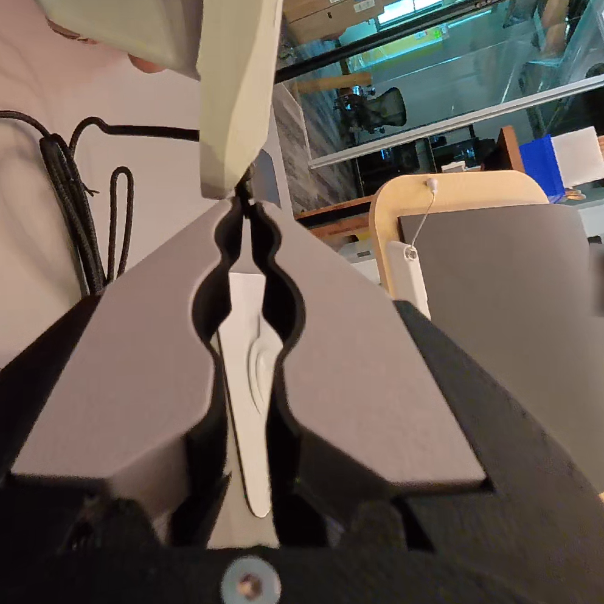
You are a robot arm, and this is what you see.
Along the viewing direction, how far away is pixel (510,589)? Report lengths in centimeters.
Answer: 5.6
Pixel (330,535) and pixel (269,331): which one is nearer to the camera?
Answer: pixel (330,535)
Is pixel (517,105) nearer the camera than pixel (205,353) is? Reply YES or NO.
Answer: NO.
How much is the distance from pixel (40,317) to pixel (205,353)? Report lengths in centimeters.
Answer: 20.5
